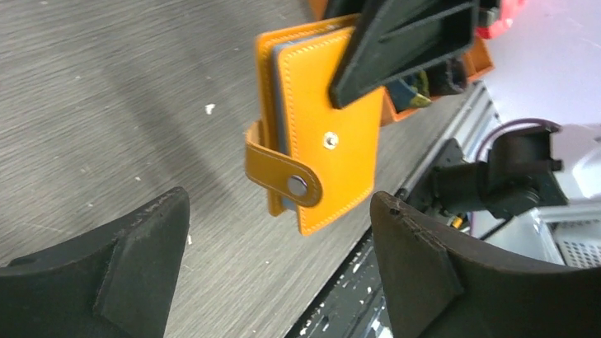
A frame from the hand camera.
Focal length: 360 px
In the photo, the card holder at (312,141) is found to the right of the gripper.
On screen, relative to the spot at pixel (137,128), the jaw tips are lower.
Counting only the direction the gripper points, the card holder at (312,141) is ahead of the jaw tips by 32mm.
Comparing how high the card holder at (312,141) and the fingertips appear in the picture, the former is higher.
